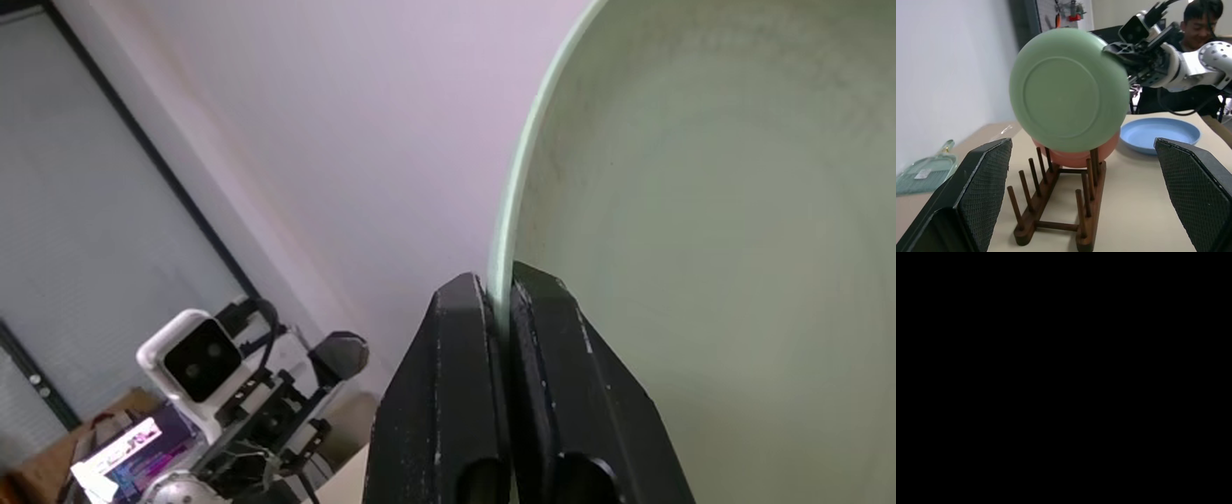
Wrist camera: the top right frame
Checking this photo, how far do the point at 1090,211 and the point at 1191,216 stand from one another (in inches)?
9.58

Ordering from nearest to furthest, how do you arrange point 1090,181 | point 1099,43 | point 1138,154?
point 1099,43, point 1090,181, point 1138,154

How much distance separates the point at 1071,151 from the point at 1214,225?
25.1cm

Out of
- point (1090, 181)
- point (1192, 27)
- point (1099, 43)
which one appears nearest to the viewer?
point (1099, 43)

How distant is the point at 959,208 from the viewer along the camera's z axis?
2.25 inches

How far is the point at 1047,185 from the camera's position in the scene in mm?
386

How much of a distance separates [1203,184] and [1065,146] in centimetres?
24.5

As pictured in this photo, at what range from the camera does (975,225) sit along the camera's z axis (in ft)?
0.209

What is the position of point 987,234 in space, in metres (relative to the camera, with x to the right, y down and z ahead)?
(-0.027, 0.037, 0.071)

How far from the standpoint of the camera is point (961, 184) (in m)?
0.062

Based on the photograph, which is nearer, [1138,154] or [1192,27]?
[1138,154]

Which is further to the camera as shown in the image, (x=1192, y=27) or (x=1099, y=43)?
(x=1192, y=27)

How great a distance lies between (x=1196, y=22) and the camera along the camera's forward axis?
3.278ft

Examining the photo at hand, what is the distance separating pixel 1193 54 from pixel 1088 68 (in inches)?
8.15

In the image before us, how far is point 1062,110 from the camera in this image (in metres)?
0.282

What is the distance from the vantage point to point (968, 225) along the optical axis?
0.061 meters

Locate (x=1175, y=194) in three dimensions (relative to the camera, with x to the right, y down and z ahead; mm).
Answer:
(46, 27, 83)

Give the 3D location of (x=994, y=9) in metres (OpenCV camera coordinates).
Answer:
(-0.316, -0.544, 0.943)

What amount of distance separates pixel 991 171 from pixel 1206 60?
38.8 cm

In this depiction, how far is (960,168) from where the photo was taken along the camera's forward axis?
0.068 m

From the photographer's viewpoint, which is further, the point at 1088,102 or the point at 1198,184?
the point at 1088,102

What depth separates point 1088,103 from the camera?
0.269 m
